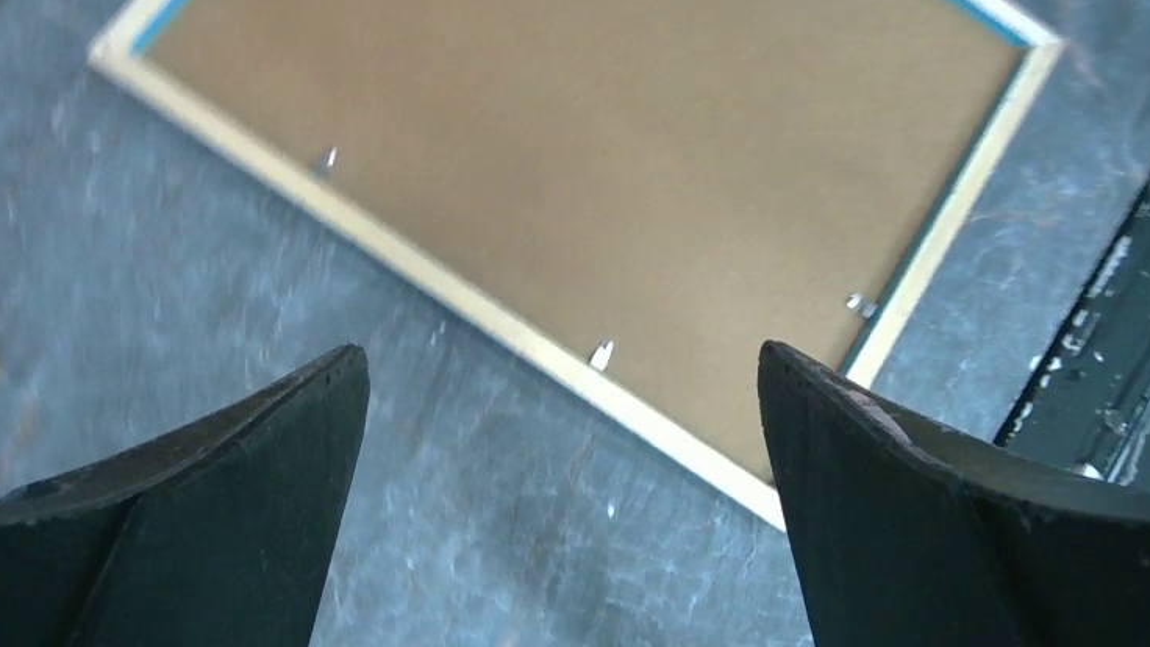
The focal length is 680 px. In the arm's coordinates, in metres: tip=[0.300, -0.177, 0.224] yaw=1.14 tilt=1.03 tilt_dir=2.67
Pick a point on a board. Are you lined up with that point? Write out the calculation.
Board: pixel (661, 116)
Spot straight below the gripper: (537, 369)
Error right in the picture ≈ 0.069 m
Error up in the picture ≈ 0.140 m
Picture right, in the arm's axes = (cos(yaw), sin(yaw)) = (cos(1.14), sin(1.14)) = (0.418, 0.909)
Picture up, in the arm's axes = (-sin(yaw), cos(yaw)) = (-0.909, 0.418)
Move = error right · picture right + error up · picture up = 0.069 · (0.418, 0.909) + 0.140 · (-0.909, 0.418) = (-0.098, 0.121) m
Goal = tip + move = (0.300, -0.177) + (-0.098, 0.121) = (0.202, -0.056) m
Length of the move = √((-0.098)² + 0.121²) = 0.156 m
Lined up (within 0.02 m)? 0.156 ≥ 0.02, so no
